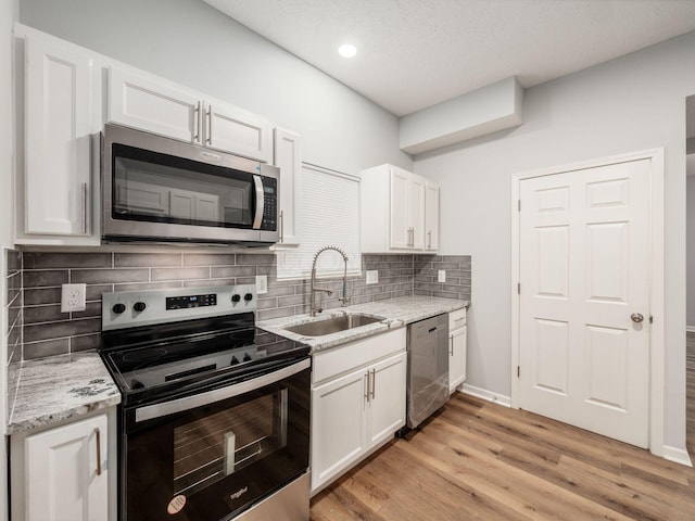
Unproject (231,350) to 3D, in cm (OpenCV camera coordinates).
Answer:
(-56, 43, 152)

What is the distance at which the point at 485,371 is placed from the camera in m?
3.02

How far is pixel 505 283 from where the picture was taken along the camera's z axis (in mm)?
2906

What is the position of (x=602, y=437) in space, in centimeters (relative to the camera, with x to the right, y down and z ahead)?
(193, 135, 239)

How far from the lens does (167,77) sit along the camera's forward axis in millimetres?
1732

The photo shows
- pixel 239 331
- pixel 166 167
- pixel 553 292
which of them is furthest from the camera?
pixel 553 292

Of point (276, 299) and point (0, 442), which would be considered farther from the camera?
point (276, 299)

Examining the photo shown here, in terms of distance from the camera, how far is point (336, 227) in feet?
8.94

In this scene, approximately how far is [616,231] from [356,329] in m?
2.09

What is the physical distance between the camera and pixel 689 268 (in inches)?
222

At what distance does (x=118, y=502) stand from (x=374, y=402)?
53.6 inches

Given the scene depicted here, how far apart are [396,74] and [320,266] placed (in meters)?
1.71

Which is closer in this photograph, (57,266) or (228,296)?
(57,266)

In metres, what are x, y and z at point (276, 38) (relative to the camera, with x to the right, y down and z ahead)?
(-0.49, -1.53, 2.16)

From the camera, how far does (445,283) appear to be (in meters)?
3.32

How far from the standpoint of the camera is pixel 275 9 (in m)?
1.91

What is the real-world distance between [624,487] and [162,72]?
3.57 meters

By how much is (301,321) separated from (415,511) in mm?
1250

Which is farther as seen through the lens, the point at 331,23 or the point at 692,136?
the point at 692,136

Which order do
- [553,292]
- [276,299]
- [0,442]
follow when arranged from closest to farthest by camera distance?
[0,442], [276,299], [553,292]

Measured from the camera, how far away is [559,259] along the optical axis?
2598 mm

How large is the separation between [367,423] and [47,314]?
176 centimetres

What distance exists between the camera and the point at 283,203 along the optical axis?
1.92 metres
